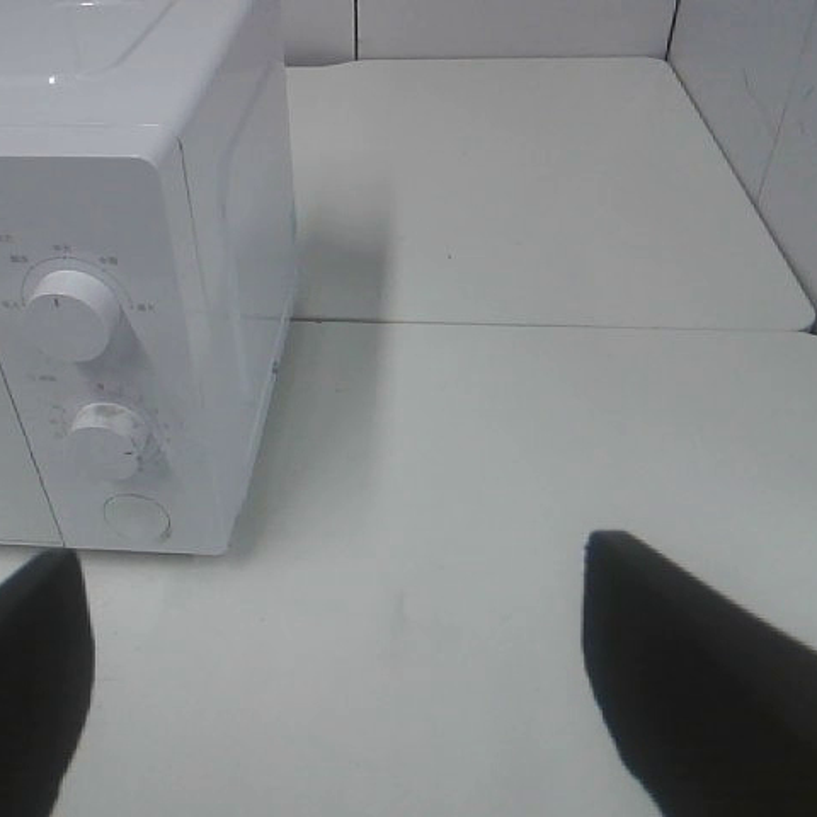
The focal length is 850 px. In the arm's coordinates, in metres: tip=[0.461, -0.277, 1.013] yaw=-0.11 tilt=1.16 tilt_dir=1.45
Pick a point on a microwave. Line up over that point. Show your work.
Microwave: at (36, 211)
Spot straight below the gripper: below the picture
Gap right in the picture ≈ -0.089 m
Gap up in the picture ≈ 0.179 m
Picture right, in the arm's axes = (cos(yaw), sin(yaw)) = (cos(-0.11), sin(-0.11)) = (0.994, -0.110)
Picture up, in the arm's axes = (-sin(yaw), cos(yaw)) = (0.110, 0.994)
Move = gap right * picture right + gap up * picture up = -0.089 * (0.994, -0.110) + 0.179 * (0.110, 0.994) = (-0.069, 0.188) m
Goal = tip + move = (0.461, -0.277) + (-0.069, 0.188) = (0.392, -0.089) m
Length of the move = sqrt((-0.069)^2 + 0.188^2) = 0.200 m
Lined up to begin with (within 0.02 m)? 0.200 >= 0.02, so no
